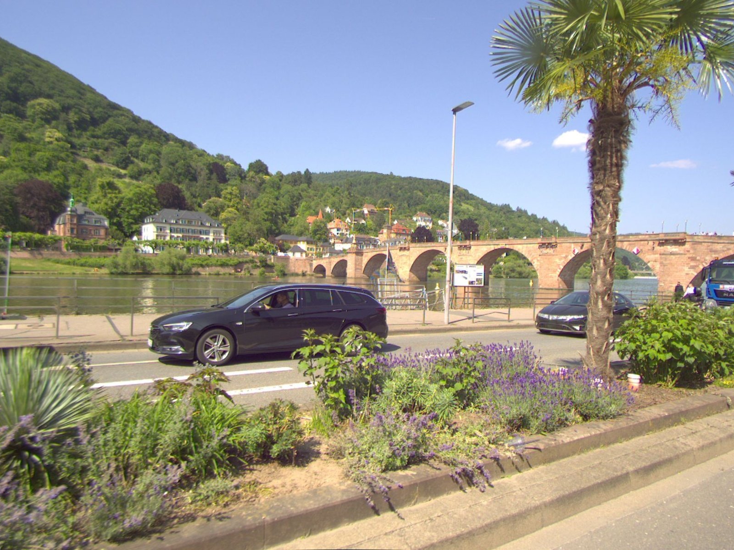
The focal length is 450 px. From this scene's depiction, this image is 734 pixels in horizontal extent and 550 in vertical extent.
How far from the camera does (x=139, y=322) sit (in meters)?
11.6

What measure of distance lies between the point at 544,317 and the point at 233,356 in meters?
10.3

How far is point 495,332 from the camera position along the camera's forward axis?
46.0 feet

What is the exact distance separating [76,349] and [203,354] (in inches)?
132

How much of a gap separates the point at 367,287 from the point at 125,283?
9.04 meters

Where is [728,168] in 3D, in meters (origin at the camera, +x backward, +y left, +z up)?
(-9.77, -7.58, 2.14)

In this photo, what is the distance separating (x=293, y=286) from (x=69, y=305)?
26.7 feet

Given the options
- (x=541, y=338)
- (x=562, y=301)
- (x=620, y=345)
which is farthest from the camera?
(x=562, y=301)

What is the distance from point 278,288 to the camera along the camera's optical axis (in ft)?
28.9

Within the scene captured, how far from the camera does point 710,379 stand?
5709mm

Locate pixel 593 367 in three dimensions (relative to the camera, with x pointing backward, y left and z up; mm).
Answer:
(-5115, -2520, -988)

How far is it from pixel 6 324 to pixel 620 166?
12.5 meters

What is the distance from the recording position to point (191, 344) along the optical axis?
7669 mm

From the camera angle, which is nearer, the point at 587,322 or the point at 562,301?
the point at 587,322

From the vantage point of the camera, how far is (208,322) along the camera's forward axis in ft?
26.2

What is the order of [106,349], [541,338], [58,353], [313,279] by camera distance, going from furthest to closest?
[313,279] → [541,338] → [106,349] → [58,353]

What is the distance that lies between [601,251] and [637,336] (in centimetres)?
146

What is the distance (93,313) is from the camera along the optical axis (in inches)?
492

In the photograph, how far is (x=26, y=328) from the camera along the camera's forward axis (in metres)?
9.98

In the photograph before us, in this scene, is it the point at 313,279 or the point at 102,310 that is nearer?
the point at 102,310

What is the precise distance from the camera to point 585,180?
17.1 ft

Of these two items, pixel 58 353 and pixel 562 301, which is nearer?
pixel 58 353

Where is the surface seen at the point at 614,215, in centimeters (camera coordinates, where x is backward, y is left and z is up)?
(-510, -274, 63)
